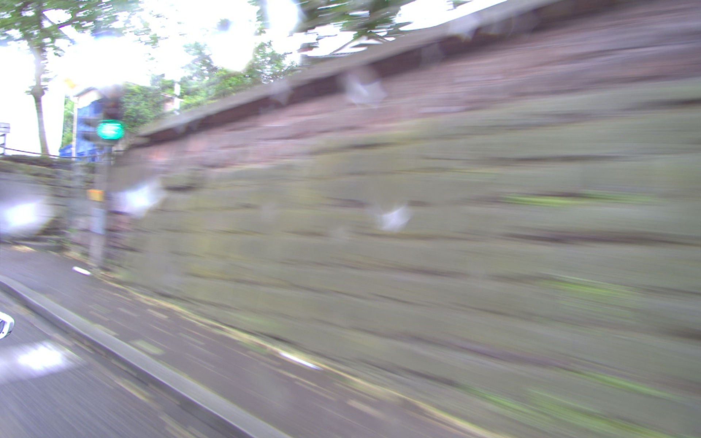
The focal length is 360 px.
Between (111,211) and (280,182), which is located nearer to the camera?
(280,182)

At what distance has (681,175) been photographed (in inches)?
93.1

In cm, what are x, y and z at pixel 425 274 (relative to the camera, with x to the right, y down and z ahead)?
(63, 38, 311)

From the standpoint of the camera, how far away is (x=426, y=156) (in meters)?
3.31

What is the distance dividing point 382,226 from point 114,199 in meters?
5.90

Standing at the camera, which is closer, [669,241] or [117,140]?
[669,241]

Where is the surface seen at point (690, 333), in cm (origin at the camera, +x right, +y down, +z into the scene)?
(207, 62, 220)

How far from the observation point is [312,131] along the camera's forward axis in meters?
4.21

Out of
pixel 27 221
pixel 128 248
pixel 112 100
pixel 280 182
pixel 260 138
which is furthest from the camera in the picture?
pixel 27 221

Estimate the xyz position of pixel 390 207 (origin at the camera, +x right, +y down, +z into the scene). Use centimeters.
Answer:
(37, -19, 346)

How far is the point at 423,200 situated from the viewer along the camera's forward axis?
10.7ft

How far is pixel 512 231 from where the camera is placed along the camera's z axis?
2.81 meters

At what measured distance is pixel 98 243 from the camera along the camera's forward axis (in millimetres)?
6445

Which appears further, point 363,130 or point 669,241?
point 363,130

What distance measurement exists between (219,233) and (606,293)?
4.12 meters

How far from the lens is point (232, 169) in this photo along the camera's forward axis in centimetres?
484

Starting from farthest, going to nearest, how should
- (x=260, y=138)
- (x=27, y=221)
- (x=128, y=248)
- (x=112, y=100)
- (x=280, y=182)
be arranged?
(x=27, y=221) → (x=112, y=100) → (x=128, y=248) → (x=260, y=138) → (x=280, y=182)

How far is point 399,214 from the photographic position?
3.36 metres

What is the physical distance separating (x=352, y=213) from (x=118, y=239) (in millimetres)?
5208

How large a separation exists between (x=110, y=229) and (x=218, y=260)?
3.62m

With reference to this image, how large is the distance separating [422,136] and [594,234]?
161cm

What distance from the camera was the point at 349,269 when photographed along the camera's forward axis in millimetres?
3536

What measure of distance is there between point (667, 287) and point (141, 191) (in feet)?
21.7
